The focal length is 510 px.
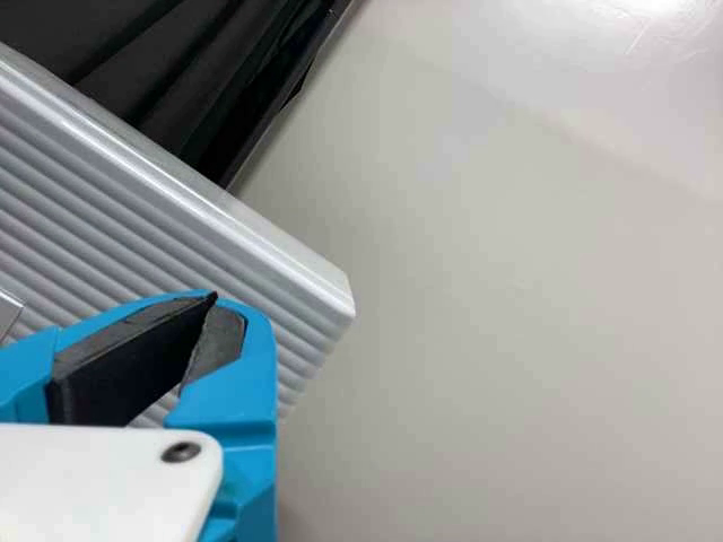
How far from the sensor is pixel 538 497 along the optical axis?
74.7 cm

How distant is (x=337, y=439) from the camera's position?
83.9 cm

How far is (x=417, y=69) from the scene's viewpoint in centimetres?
92.2

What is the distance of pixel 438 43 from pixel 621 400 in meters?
0.666

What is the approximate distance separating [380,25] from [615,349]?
69.9cm

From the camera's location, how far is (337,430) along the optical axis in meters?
0.841

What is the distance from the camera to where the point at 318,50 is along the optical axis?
0.973 metres

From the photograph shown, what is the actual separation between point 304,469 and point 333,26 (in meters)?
0.805

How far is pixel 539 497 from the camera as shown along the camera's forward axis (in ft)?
2.448

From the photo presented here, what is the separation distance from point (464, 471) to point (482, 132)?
0.550 metres

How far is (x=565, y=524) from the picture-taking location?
0.731m

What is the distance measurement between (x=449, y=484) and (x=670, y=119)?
2.160 ft

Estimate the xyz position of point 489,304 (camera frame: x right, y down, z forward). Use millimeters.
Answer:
(205, 54, 813)

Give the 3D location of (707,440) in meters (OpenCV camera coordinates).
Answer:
(0.477, 0.235, 0.701)

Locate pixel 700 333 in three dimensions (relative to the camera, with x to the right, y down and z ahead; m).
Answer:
(0.482, 0.090, 0.727)

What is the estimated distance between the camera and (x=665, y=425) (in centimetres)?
71.9

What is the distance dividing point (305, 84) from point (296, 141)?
11.7 cm

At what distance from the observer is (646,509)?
0.706 metres
